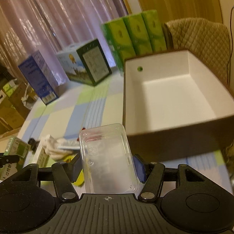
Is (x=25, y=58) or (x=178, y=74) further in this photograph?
(x=25, y=58)

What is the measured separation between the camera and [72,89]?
69.8 cm

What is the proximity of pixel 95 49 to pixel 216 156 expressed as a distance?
59.8cm

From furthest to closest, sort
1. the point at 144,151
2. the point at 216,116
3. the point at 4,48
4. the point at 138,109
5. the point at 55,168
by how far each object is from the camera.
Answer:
1. the point at 4,48
2. the point at 138,109
3. the point at 216,116
4. the point at 144,151
5. the point at 55,168

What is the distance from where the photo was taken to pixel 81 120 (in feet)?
1.59

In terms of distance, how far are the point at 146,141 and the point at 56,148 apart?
27.9cm

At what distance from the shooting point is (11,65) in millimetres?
1436

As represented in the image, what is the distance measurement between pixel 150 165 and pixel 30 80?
2.244 feet

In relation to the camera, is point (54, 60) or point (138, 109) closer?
point (138, 109)

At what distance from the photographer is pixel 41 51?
136.6 cm

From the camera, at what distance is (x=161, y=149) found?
0.24m

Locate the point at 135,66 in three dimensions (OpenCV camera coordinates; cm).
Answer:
(7.1, -18.9, 47.4)

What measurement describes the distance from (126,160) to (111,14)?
58.16 inches

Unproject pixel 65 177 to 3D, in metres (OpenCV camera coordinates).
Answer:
(-0.031, 0.036, 0.072)

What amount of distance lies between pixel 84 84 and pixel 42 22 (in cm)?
118.9

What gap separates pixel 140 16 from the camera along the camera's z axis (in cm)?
43.2

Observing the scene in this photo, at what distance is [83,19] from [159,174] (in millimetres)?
1620

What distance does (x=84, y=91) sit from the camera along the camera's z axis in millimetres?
634

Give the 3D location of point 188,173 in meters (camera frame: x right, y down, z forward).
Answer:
(0.049, 0.037, 0.077)

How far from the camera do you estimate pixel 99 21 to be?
1.18 metres

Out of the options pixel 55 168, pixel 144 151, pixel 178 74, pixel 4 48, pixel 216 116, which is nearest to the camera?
pixel 55 168

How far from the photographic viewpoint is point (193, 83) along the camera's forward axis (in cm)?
43.0
